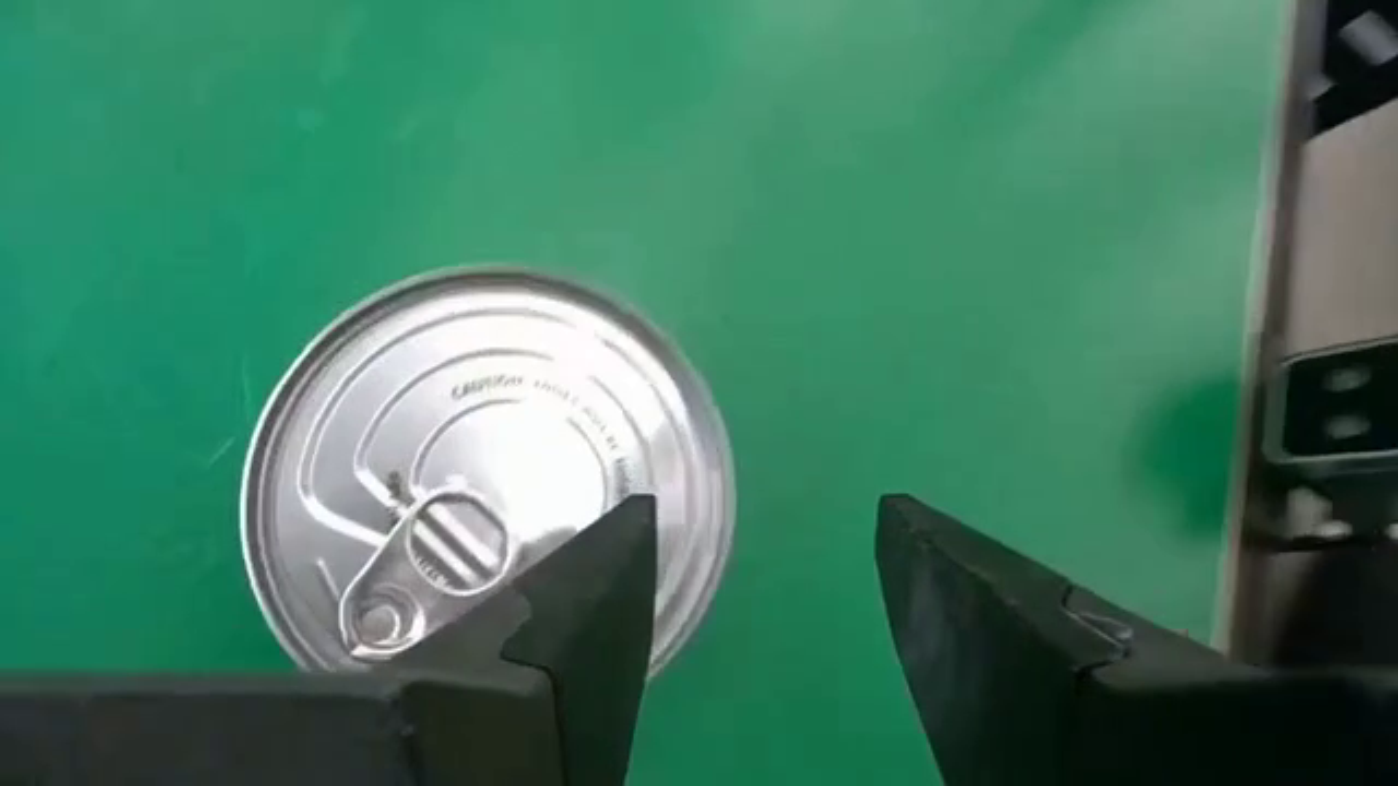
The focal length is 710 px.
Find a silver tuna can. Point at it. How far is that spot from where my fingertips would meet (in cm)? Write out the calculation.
Where the fingertips would meet: pixel (770, 523), depth ≈ 11.0 cm
Silver tuna can: pixel (492, 405), depth ≈ 12.9 cm
Ahead = object depth − fingertip depth = 12.9 − 11.0 = 1.9 cm
Right of the fingertips ≈ -4.9 cm
Down from the fingertips ≈ -1.8 cm
Straight-line distance = √(ahead² + right² + down²) = √(1.9² + (-4.9)² + (-1.8)²) = 5.6 cm
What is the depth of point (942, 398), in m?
0.21
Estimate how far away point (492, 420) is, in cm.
12.8
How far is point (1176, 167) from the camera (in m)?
0.27
